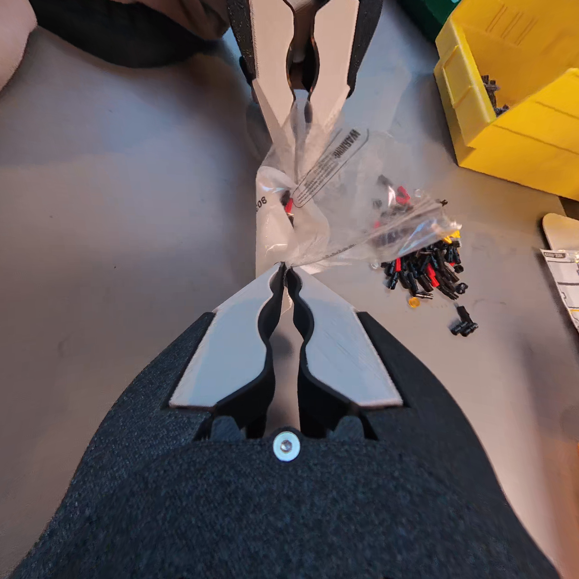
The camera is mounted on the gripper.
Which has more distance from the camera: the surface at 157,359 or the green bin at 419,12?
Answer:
The green bin at 419,12, I'd say.
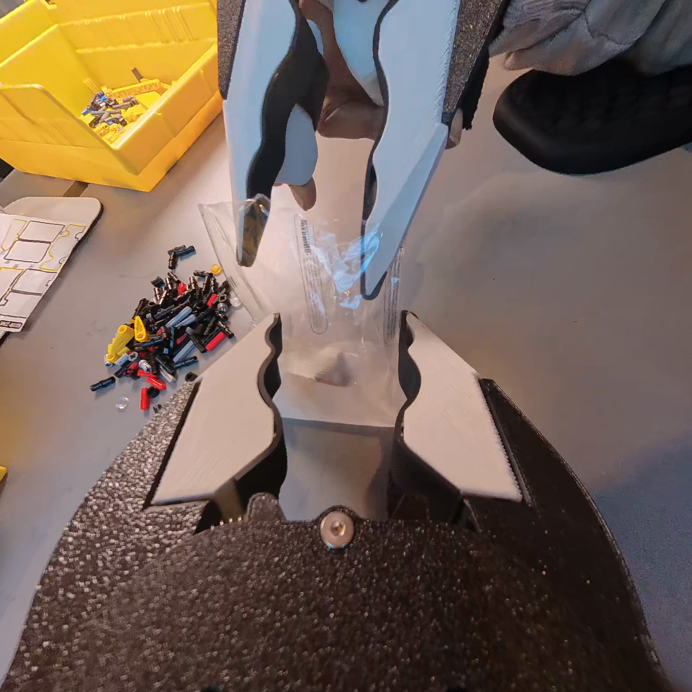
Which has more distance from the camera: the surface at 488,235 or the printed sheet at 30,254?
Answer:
The printed sheet at 30,254, I'd say.
